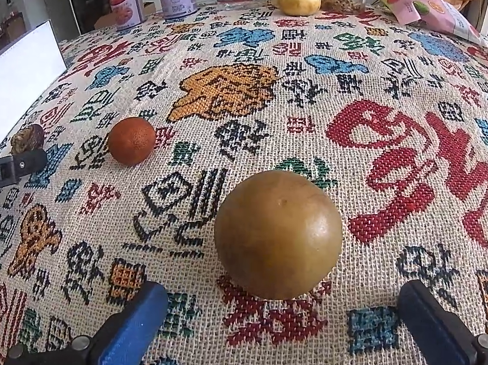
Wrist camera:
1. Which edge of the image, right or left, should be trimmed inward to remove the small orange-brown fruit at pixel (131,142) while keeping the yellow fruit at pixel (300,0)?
left
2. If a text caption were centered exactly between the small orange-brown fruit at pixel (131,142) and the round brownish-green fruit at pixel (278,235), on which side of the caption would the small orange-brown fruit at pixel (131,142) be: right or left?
left
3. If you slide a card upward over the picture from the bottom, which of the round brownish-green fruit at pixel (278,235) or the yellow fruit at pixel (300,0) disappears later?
the yellow fruit
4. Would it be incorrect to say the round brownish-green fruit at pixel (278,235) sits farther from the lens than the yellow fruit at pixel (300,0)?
yes
